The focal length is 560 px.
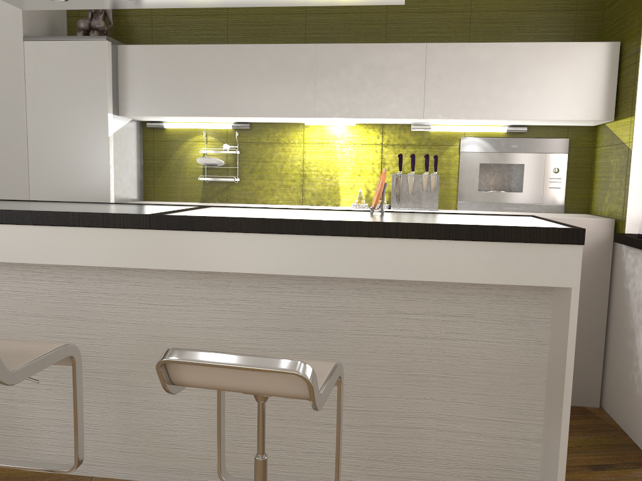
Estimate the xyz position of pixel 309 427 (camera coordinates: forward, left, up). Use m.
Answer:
(2.20, 0.05, -0.74)

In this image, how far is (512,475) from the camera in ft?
6.97

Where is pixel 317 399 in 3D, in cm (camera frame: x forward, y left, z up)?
(134, 1, -38)

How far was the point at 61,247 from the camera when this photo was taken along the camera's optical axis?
2028mm

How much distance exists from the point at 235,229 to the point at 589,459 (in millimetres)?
1985

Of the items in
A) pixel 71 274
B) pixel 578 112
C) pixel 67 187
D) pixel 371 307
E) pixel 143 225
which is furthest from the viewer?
pixel 67 187

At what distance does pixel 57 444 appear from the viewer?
7.72 feet

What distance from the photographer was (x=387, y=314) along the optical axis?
6.94 ft

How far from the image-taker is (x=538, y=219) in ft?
7.35

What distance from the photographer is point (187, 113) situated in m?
3.43

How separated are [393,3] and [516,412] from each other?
168 centimetres

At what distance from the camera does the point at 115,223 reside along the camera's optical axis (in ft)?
6.52

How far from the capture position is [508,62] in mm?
3162

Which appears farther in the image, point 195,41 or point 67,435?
point 195,41

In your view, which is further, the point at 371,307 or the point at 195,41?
the point at 195,41

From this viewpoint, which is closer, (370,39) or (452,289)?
(452,289)

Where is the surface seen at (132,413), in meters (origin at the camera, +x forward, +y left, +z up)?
(2.29, 0.78, -0.71)

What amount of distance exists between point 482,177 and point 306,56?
52.8 inches

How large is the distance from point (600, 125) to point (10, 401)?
347 cm

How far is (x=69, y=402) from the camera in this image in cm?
232

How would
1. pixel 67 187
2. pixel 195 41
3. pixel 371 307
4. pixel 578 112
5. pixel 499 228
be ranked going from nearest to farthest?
pixel 499 228 → pixel 371 307 → pixel 578 112 → pixel 67 187 → pixel 195 41

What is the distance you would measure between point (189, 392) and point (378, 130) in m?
2.12

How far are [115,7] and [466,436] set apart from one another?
2291 millimetres
